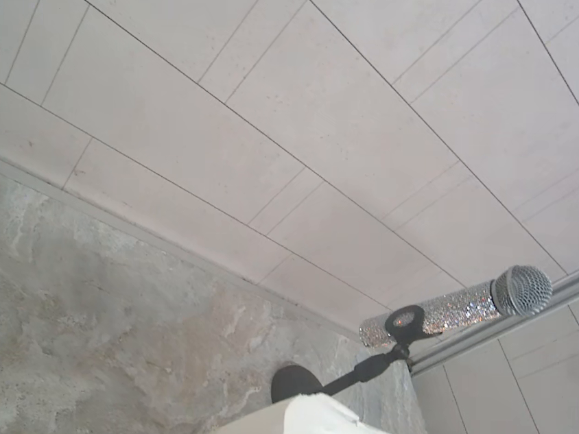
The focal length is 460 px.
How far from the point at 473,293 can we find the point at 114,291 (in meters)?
0.408

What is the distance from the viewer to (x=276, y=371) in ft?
2.091

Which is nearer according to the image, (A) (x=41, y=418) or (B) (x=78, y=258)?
(A) (x=41, y=418)

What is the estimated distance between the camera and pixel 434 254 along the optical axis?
2.574ft

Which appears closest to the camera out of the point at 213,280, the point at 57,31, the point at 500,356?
the point at 57,31

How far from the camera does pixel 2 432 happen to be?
345mm

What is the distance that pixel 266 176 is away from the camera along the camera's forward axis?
2.054ft

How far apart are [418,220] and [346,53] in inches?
11.34

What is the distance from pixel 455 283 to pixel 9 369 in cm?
72.2

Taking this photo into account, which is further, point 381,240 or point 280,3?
point 381,240

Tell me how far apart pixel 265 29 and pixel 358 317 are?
544mm

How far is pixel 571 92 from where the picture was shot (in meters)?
0.611

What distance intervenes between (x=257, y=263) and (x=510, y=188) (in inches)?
15.04

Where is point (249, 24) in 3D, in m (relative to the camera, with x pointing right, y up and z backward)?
(-0.044, 0.173, -0.496)

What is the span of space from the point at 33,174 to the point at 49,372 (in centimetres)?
25.3

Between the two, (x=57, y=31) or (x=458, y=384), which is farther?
(x=458, y=384)

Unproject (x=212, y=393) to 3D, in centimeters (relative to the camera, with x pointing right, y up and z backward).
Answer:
(-9.7, -20.4, -53.3)

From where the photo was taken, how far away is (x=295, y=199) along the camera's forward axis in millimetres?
661

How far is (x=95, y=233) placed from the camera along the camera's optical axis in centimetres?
55.0

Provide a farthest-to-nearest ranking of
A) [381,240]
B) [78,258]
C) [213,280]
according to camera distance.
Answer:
1. [381,240]
2. [213,280]
3. [78,258]

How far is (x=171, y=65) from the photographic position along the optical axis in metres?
0.507

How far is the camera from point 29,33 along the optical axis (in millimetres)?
461

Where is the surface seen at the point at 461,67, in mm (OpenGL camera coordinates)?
(186, 147, -566)
